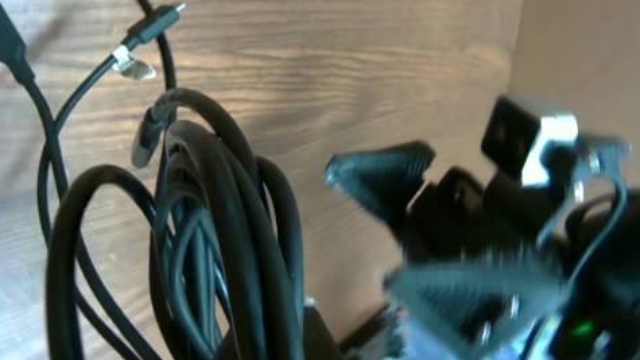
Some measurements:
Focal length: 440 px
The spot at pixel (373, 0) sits 45 cm from the camera.
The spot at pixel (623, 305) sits 29 cm from the camera.
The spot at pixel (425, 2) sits 53 cm from the camera.
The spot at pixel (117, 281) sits 29 cm from the camera.
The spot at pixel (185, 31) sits 28 cm from the camera.
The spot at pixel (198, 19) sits 29 cm from the camera.
